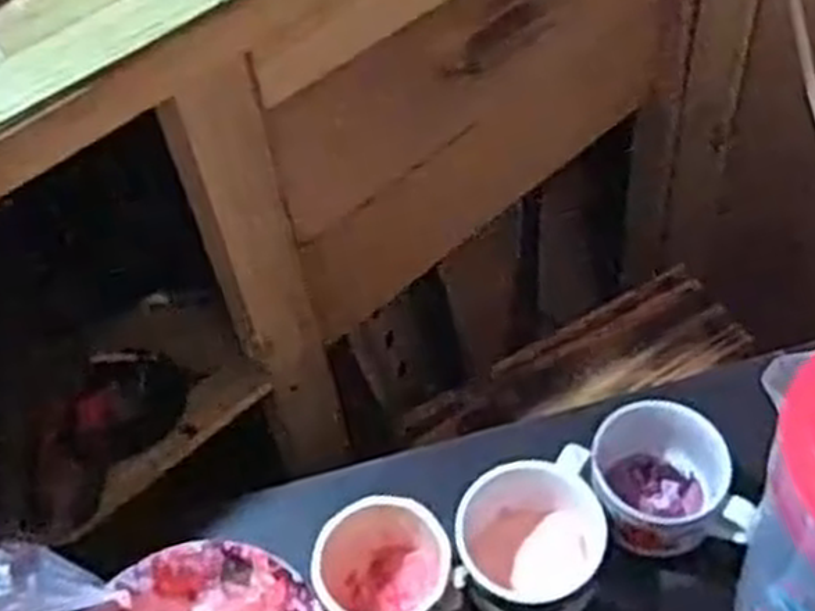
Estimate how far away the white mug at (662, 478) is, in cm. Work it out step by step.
Edges: (601, 503), (754, 503)
Actual span ≈ 9.6 cm
Span in the image = 754 - 601 = 153 px
Focal length ≈ 1090 px
Distance from the camera = focal length · actual span / span in the image = 1090 · 9.6 / 153 = 68.4 cm
